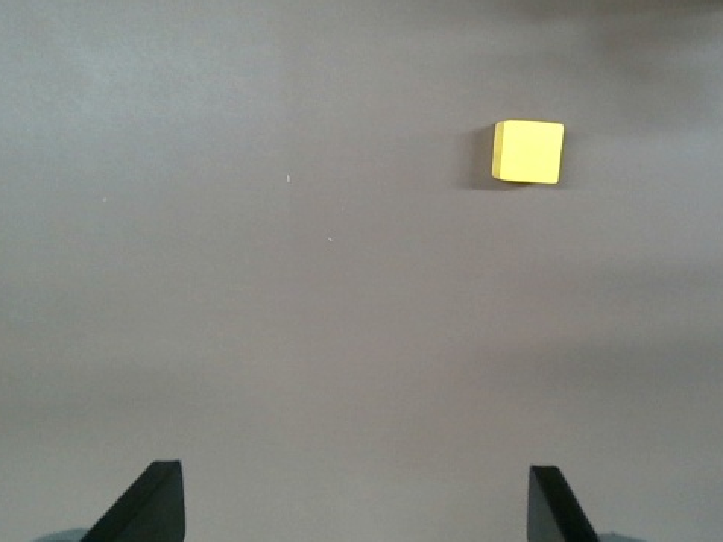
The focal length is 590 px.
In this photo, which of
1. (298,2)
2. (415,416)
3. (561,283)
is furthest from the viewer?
(415,416)

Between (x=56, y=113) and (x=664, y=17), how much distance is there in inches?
21.69

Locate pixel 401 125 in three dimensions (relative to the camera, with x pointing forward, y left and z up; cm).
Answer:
(53.0, -3.7, 13.2)

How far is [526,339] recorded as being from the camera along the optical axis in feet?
1.846

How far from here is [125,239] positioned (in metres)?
0.571

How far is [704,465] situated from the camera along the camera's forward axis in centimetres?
57.6

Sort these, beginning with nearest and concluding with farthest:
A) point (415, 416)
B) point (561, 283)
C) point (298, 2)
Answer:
point (298, 2), point (561, 283), point (415, 416)

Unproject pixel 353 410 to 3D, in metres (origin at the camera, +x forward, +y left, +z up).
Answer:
(0.591, 0.007, -0.140)

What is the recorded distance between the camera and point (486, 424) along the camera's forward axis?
58.3 centimetres

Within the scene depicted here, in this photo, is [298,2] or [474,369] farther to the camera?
[474,369]

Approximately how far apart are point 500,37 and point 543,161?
122mm

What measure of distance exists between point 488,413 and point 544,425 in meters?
0.058

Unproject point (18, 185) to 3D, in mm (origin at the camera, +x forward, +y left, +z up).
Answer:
(567, 319, 80)

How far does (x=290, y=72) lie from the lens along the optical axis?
52.8cm

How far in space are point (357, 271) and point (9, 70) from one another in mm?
362

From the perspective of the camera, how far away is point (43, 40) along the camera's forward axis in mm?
538

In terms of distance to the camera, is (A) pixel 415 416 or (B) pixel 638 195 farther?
(A) pixel 415 416

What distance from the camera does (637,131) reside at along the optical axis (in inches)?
20.27

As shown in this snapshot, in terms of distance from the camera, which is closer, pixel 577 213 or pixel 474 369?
pixel 577 213

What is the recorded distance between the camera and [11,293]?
590 millimetres

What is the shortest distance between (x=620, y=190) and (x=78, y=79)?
0.504 meters

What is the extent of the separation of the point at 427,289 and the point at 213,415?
0.251m

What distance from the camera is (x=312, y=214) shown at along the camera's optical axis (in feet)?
1.814
